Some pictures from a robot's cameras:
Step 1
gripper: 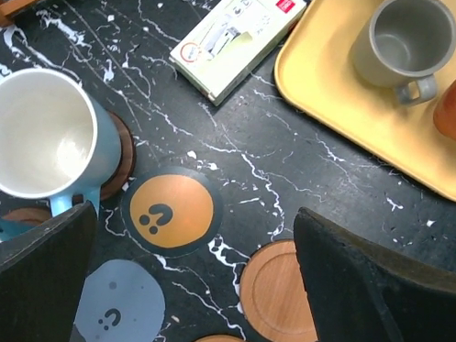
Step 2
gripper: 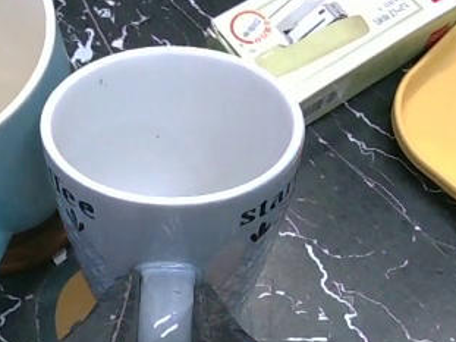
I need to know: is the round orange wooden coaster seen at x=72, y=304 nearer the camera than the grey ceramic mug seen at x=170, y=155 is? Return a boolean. False
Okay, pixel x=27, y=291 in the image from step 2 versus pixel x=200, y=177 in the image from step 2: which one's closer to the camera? Pixel x=200, y=177 in the image from step 2
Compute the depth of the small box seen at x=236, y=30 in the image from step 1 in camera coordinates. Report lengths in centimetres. Roughly 30.0 centimetres
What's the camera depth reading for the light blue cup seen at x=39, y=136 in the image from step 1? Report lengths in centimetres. Roughly 27.5 centimetres
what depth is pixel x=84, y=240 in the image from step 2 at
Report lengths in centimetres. Roughly 14.6 centimetres
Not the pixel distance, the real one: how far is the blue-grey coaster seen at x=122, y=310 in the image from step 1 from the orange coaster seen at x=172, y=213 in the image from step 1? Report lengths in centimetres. Roughly 9.6 centimetres
